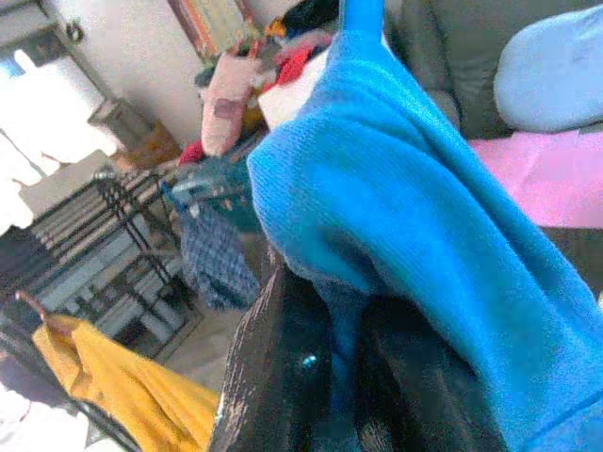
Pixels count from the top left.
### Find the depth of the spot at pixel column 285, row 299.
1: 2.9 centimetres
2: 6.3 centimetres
2

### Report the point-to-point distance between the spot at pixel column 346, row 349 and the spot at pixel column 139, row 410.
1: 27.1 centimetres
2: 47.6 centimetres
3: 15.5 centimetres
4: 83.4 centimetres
4

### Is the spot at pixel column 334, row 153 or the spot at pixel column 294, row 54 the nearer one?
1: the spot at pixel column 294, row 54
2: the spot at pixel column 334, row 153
2

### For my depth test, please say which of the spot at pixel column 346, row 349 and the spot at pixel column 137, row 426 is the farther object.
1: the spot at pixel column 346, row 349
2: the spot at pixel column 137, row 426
2

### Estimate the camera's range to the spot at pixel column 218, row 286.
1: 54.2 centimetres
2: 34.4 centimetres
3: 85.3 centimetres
3

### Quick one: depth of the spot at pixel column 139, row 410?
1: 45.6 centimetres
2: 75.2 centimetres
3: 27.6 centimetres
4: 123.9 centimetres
2

